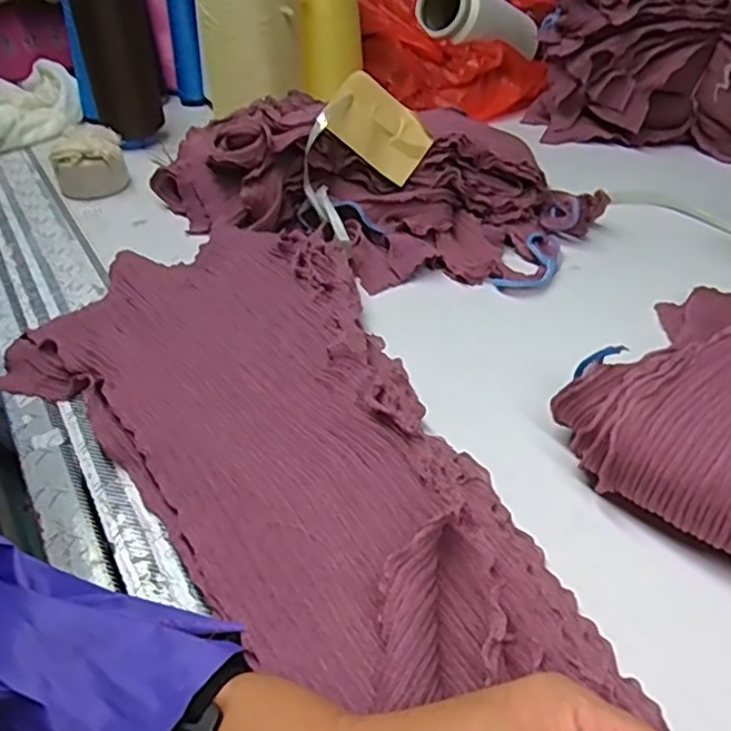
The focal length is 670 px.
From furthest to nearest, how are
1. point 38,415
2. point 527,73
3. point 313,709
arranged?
point 527,73, point 38,415, point 313,709

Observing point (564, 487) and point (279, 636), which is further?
point (564, 487)

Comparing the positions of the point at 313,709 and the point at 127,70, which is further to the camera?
the point at 127,70

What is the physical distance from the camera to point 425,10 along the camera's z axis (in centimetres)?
90.1

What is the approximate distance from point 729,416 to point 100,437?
1.160 ft

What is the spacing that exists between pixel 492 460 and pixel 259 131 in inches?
14.31

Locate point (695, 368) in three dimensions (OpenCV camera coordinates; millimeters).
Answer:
(177, 2, 366)

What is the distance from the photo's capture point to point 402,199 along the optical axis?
0.595 m

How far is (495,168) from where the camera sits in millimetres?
616

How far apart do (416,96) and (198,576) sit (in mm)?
727

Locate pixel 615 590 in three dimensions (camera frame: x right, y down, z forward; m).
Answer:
(0.125, 0.112, 0.341)

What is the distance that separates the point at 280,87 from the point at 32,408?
19.52 inches

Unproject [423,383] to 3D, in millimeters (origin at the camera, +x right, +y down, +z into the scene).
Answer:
(39, 12, 459)

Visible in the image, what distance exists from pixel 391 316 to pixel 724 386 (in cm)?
24.4

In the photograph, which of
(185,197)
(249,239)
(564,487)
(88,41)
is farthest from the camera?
(88,41)

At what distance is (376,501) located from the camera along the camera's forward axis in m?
0.347

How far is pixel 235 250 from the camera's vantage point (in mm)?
564

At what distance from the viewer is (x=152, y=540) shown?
36.7 cm

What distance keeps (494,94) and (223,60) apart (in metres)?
0.375

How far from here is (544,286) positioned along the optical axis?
1.853 feet

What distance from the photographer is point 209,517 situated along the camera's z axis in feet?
1.131

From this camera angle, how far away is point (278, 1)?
0.719 metres

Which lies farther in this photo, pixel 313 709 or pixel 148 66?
pixel 148 66
